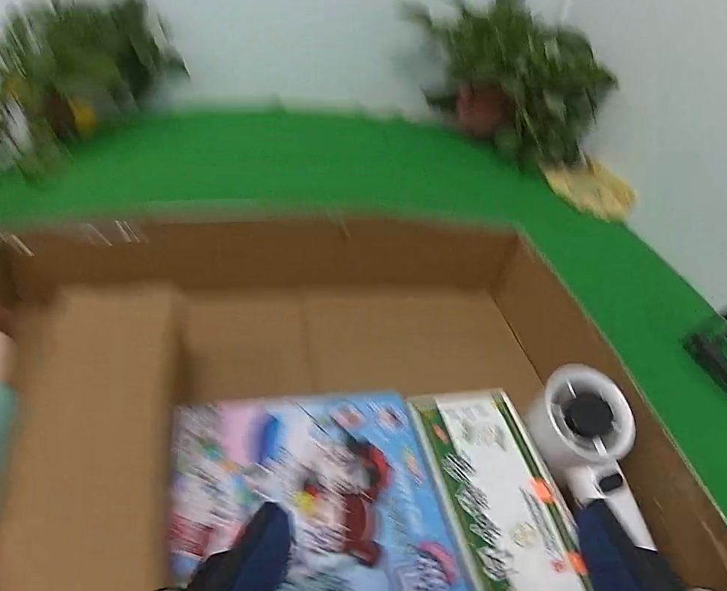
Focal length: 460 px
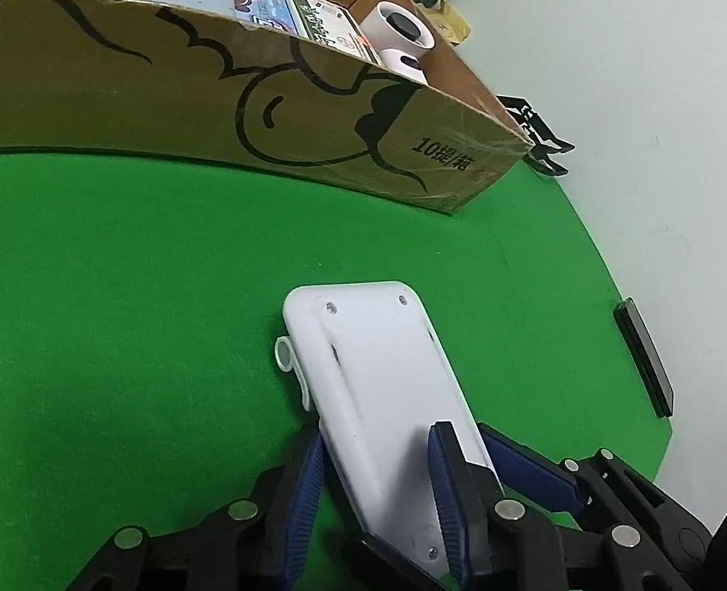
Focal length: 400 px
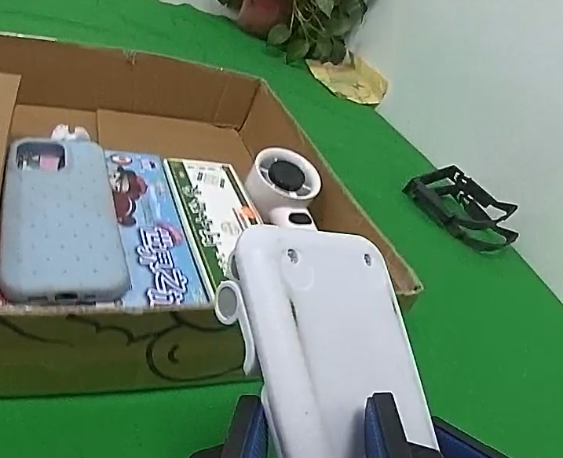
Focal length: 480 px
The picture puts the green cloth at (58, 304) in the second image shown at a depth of 9.9 cm.
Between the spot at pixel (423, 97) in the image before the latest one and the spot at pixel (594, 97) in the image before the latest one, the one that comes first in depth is the spot at pixel (423, 97) in the image before the latest one.
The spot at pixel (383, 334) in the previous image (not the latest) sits 13.8 cm from the camera.
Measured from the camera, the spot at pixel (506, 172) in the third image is 71.7 cm away.
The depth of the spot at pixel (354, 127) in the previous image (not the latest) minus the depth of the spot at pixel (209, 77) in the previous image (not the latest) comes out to 5.0 cm.
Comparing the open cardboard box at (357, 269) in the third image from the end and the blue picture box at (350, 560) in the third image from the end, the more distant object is the open cardboard box.
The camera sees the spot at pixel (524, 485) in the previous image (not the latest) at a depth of 13.6 cm.
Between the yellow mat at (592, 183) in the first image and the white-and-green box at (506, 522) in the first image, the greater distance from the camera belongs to the yellow mat.
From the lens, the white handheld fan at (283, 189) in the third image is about 38.6 cm away.
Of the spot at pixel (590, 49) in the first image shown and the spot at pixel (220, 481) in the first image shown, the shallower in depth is the spot at pixel (220, 481) in the first image shown.
